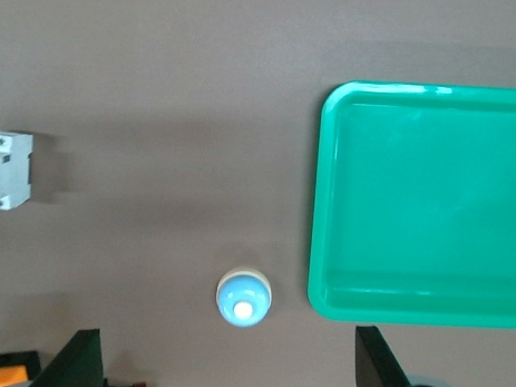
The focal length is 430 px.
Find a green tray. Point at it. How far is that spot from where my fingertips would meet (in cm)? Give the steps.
Where the fingertips would meet: at (228, 335), depth ≈ 16.4 cm
Green tray: at (463, 201), depth ≈ 48.4 cm
Ahead = object depth - fingertip depth = 48.4 - 16.4 = 32.0 cm
Right of the fingertips ≈ 24.4 cm
Down from the fingertips ≈ -3.3 cm
Total distance = sqrt(ahead^2 + right^2 + down^2) = sqrt(32.0^2 + 24.4^2 + (-3.3)^2) = 40.4 cm
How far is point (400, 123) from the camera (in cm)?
46.7
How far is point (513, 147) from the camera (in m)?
0.472
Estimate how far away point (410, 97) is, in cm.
44.2
